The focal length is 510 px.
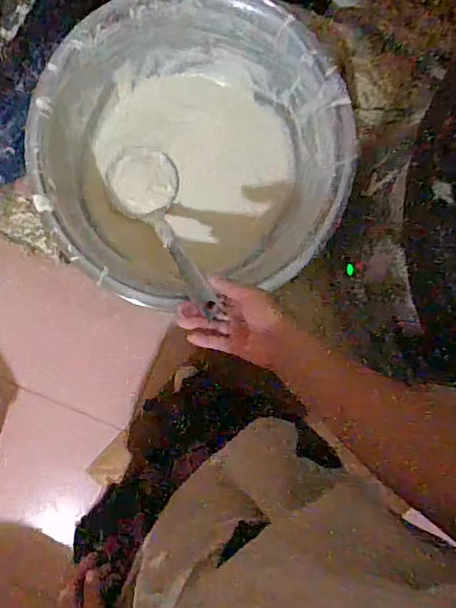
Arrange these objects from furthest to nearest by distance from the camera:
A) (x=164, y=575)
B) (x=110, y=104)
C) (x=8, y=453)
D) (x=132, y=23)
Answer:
(x=8, y=453), (x=110, y=104), (x=132, y=23), (x=164, y=575)

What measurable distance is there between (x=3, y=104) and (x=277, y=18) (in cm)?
44.8

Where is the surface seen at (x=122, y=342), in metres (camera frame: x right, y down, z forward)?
(-0.289, 0.109, 1.331)

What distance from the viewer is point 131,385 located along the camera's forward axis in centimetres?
132.1

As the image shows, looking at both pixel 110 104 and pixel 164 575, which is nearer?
pixel 164 575

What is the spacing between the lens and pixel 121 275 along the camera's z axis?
2.554 feet

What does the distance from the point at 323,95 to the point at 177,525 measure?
0.570 m

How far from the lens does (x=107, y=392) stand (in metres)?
1.323

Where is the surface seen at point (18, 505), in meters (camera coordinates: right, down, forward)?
(-0.566, 0.546, 1.262)

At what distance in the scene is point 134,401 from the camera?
1314 mm

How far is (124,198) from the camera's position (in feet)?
2.524

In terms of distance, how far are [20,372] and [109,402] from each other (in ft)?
0.851

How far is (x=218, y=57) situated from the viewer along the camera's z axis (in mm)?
752

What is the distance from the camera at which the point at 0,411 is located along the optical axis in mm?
1276

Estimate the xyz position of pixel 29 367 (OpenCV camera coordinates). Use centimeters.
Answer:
(-54.5, 17.5, 130.7)

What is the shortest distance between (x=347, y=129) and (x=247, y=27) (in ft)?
0.650

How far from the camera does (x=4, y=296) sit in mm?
1288

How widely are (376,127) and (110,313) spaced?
2.588 feet

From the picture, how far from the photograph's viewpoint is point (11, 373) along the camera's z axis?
129.6 cm

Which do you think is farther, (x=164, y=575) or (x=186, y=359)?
(x=186, y=359)

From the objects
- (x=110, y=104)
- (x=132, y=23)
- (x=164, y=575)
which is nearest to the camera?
(x=164, y=575)

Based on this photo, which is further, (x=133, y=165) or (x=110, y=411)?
(x=110, y=411)

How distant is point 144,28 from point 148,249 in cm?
30.1
